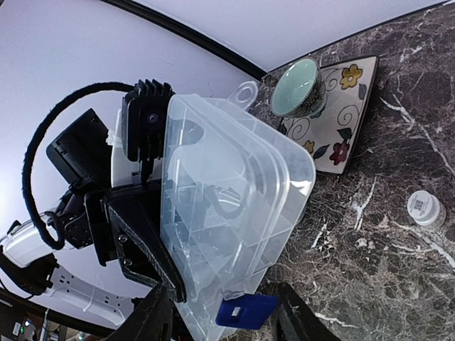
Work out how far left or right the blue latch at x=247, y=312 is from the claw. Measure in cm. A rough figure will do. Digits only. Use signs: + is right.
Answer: 1
